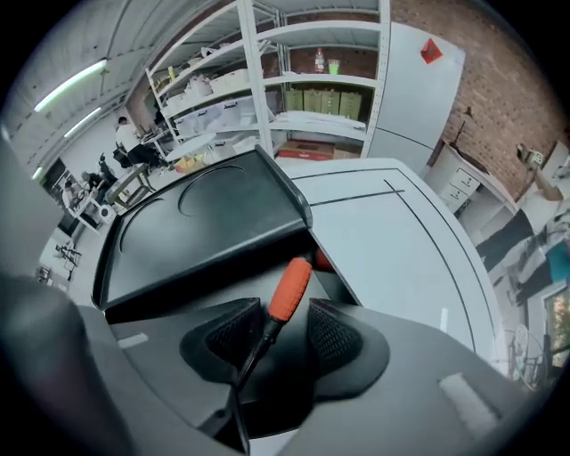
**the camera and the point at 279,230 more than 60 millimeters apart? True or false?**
true

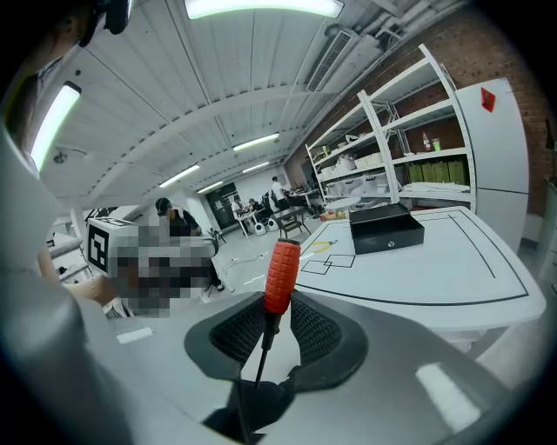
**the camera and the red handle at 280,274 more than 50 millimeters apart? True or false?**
true

